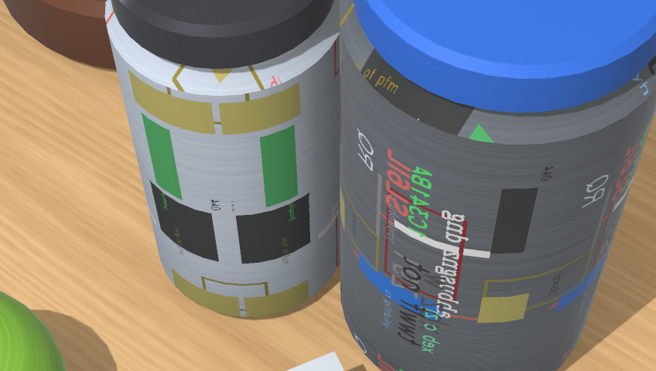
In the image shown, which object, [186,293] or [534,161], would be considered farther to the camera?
[186,293]

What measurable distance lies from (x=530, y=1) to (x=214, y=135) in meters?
0.09

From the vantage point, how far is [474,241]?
295 mm

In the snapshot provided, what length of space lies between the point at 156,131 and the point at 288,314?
9.7 centimetres

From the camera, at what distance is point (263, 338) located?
1.266ft

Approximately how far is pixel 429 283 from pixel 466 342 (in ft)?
0.09

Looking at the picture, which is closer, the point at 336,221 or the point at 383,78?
the point at 383,78

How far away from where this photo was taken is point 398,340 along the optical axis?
0.35m

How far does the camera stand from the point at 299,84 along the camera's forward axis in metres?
0.30

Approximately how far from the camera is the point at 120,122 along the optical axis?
436mm

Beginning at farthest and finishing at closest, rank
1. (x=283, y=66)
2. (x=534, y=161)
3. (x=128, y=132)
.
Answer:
(x=128, y=132)
(x=283, y=66)
(x=534, y=161)

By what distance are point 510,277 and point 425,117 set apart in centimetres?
6.1

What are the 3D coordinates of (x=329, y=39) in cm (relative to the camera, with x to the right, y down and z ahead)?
(0.0, -3.6, 30.4)

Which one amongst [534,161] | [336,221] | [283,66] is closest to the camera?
[534,161]

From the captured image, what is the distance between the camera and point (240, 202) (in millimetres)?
332

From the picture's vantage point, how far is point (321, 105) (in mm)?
317

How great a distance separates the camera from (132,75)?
30.4 centimetres

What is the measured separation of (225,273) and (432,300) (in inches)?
2.78

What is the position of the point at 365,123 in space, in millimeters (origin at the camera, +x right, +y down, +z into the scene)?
(9, -14, 286)

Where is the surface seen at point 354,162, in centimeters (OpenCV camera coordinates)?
(0.7, -0.6, 30.6)

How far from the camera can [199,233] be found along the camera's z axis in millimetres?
348

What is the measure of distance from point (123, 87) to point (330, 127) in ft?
0.18

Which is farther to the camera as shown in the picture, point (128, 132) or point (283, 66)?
point (128, 132)
